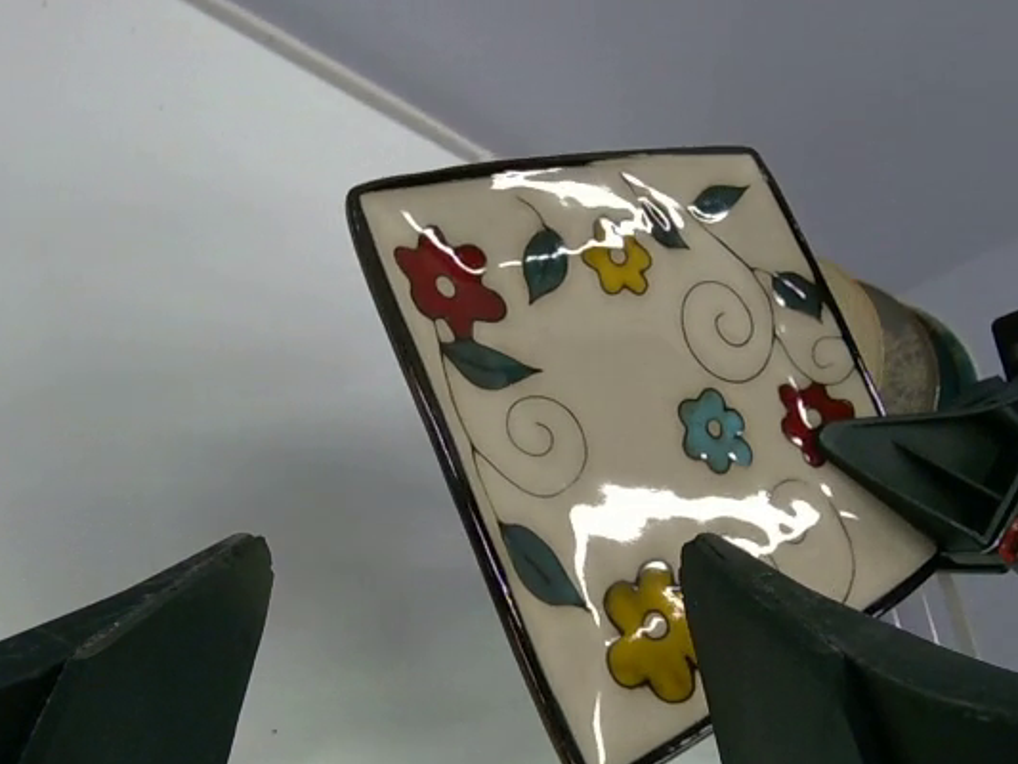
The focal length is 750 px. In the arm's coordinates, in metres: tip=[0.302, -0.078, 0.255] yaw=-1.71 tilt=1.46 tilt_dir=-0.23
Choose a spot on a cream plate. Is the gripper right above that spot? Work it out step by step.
Cream plate: at (619, 337)
Spot straight below the gripper: (118, 725)
Gap right in the picture ≈ 0.086 m
Gap up in the picture ≈ 0.114 m
Picture right, in the arm's axes = (cos(yaw), sin(yaw)) = (cos(-1.71), sin(-1.71)) = (-0.139, -0.990)
Picture up, in the arm's axes = (-sin(yaw), cos(yaw)) = (0.990, -0.139)
Move = gap right × picture right + gap up × picture up = 0.086 × (-0.139, -0.990) + 0.114 × (0.990, -0.139) = (0.101, -0.101) m
Goal = tip + move = (0.302, -0.078) + (0.101, -0.101) = (0.403, -0.179) m
Length of the move = √(0.101² + (-0.101)²) = 0.143 m
Lined up (within 0.02 m)? 0.143 ≥ 0.02, so no
